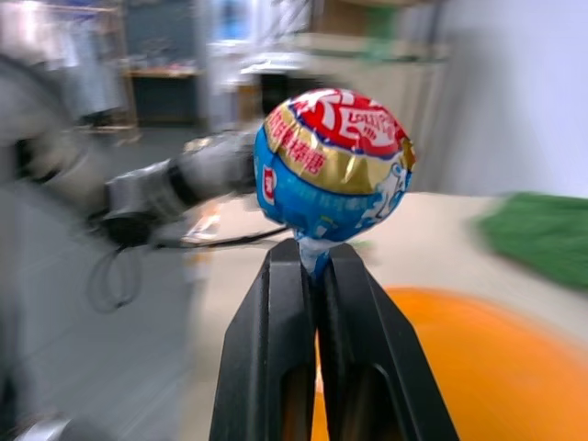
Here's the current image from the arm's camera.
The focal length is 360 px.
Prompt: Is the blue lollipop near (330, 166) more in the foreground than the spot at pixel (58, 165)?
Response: yes

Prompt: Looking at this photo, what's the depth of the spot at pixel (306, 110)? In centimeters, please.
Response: 7.0 centimeters

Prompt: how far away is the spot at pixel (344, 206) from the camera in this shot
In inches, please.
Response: 2.6 inches

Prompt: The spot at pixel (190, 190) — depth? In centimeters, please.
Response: 35.1 centimeters

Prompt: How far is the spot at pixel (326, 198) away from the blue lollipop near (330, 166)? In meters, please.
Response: 0.006 meters

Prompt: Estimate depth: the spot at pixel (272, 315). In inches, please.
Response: 2.6 inches

